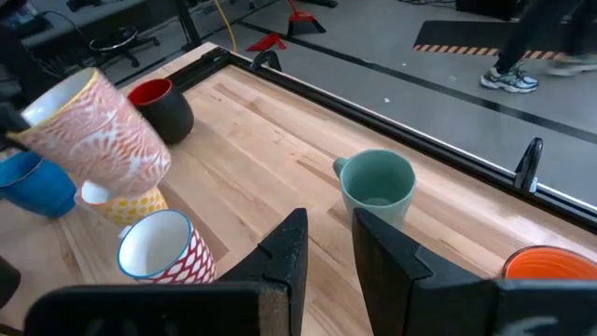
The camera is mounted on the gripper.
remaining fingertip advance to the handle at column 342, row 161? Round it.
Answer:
30 centimeters
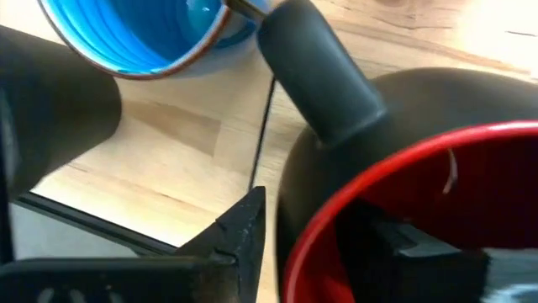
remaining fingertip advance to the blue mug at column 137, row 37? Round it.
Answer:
6 centimeters
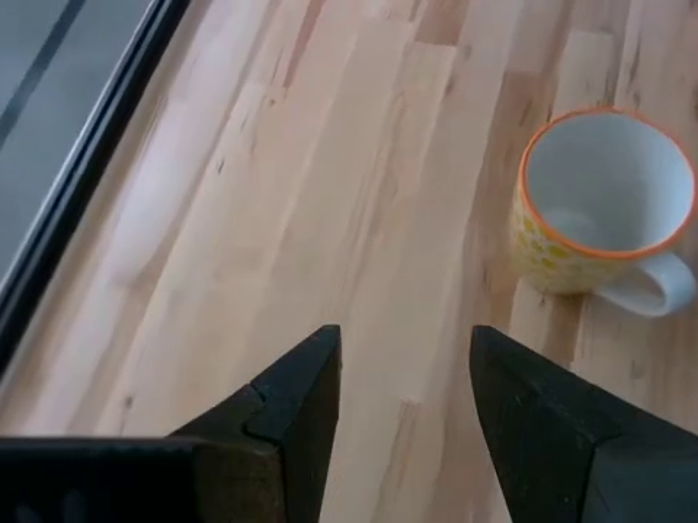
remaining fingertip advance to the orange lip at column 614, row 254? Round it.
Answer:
11 centimeters
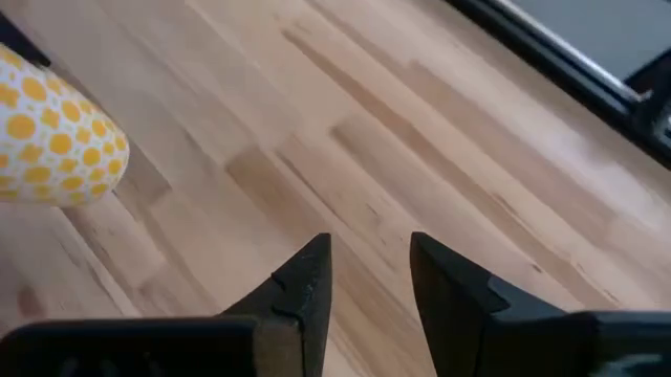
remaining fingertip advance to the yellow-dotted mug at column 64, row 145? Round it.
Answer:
9 centimeters
